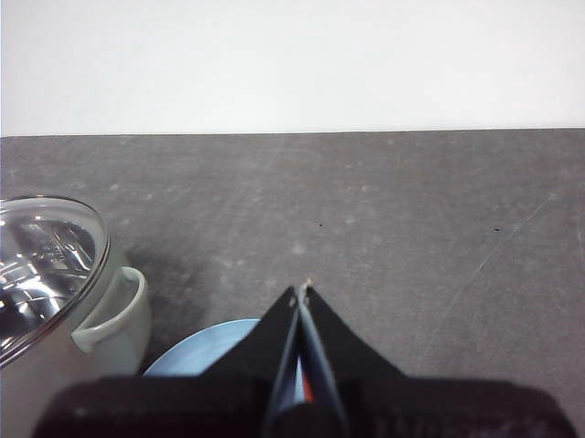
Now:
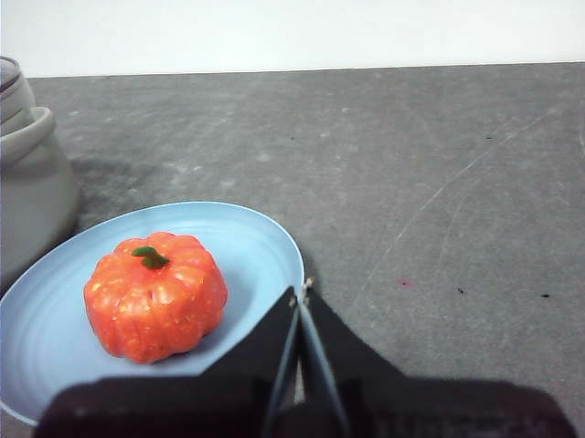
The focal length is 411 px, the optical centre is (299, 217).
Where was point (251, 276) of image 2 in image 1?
hidden
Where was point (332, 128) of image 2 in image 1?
[355, 212]
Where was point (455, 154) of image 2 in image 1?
[468, 250]
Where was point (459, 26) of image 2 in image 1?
[466, 96]
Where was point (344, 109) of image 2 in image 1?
[363, 188]
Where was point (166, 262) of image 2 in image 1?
hidden
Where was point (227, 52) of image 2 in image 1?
[248, 115]
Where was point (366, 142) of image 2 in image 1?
[388, 232]
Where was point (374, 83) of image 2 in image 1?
[388, 152]
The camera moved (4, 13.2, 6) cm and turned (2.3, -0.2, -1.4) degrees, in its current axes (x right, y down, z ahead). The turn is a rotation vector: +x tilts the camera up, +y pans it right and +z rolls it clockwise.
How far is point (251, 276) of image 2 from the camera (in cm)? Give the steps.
In image 1: hidden, so can't triangulate
Estimated depth ≈ 30.7 cm
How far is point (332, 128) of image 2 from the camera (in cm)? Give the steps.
In image 1: (355, 212)
Lens distortion: small
Without the rotation = (355, 212) rotated by (-2.3, 0.2, 1.4) degrees = (356, 230)
Parallax in y = 230 - 128 = 102 px
Pixels from centre = 230 - 217 = 13 px
Depth = (focal length * move down - pixels from centre * move ahead) / parallax = (411 * 13.2 - 13 * 6) / 102 = (5425.2 - 78) / 102 = 5347.2 / 102 = 52.4 cm
